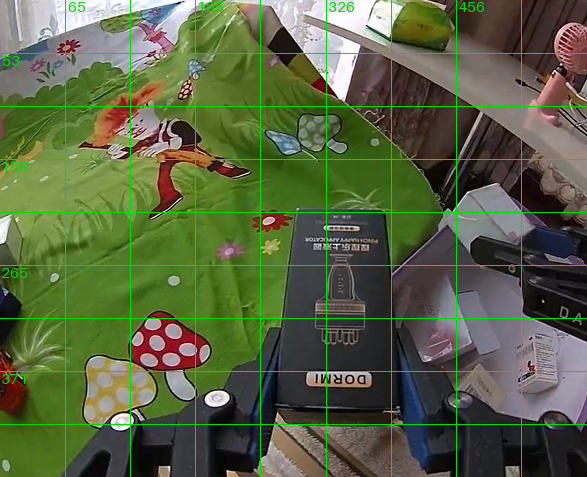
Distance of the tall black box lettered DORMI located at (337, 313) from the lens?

Approx. 10.5cm.

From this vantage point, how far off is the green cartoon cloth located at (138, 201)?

Approx. 30.9cm.

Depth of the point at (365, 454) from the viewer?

Approx. 18.6cm.

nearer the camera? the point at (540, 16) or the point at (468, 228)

The point at (468, 228).

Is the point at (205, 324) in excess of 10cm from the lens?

Yes.

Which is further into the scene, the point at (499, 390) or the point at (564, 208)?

The point at (564, 208).

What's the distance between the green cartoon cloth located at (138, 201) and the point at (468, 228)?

Approx. 29.8cm.

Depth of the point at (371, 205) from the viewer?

Approx. 32.5cm.

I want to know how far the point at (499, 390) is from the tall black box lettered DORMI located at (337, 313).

Approx. 28.2cm.

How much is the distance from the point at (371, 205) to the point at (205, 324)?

Approx. 19.5cm.

